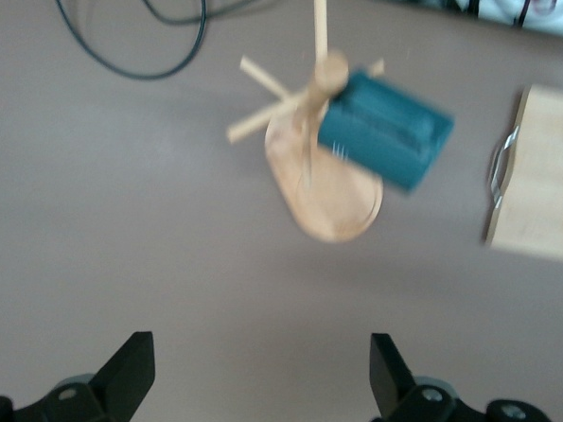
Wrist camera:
### How much distance separates the camera from the point at 272,297? Reply in plain English.
Close to 565 mm.

### Along the camera's optical axis, how much farther is the point at 20,63 than the cup near 386,132? Reply in plain English. If it isn't there, say 'NOT_FOUND'.
232 mm, approximately.

### Give the 3D distance separating the point at 192,340 and the point at 536,256. Reply in plain English.
561 mm

### Find the depth of the tree. Reply in plain English. If it isn't there, say 'NOT_FOUND'.
The depth is 546 mm.

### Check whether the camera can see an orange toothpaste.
no

